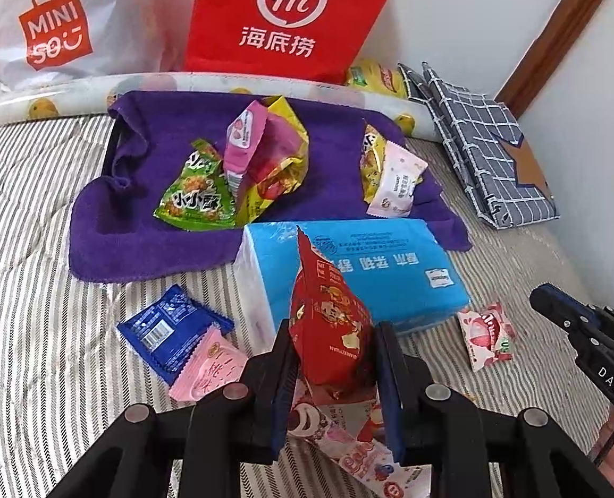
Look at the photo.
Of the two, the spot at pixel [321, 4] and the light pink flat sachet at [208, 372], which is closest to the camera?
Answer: the light pink flat sachet at [208, 372]
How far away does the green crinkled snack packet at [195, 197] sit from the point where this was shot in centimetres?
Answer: 23.9 centimeters
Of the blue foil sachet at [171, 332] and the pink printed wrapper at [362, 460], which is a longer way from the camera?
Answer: the blue foil sachet
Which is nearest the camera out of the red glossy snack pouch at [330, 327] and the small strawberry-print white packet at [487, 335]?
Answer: the red glossy snack pouch
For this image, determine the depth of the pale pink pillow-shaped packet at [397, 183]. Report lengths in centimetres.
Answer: 31.8 centimeters
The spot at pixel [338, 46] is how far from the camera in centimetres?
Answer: 37.1 centimeters
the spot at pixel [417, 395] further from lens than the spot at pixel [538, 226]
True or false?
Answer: false
